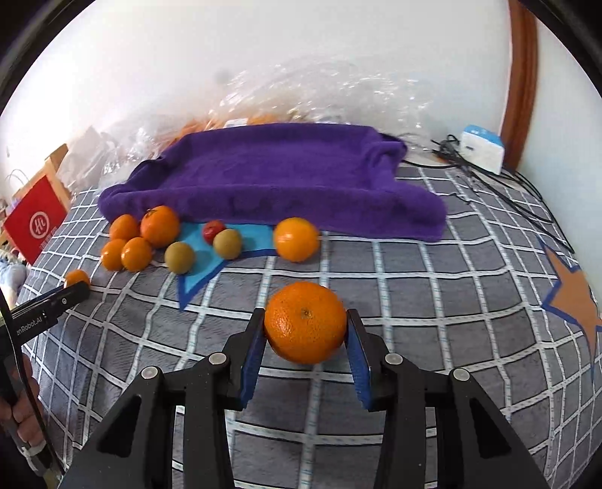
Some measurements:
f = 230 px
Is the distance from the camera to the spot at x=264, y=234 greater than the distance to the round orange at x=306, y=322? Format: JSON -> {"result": true}
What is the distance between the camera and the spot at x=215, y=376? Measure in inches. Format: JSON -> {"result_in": 2.6}
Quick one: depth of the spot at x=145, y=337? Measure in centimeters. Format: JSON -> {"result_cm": 13.5}
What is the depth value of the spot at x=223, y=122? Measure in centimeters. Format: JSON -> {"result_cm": 39.0}
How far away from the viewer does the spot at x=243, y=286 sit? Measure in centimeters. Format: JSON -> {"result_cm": 16.7}
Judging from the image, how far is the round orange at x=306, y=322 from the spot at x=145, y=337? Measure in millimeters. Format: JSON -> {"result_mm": 128}
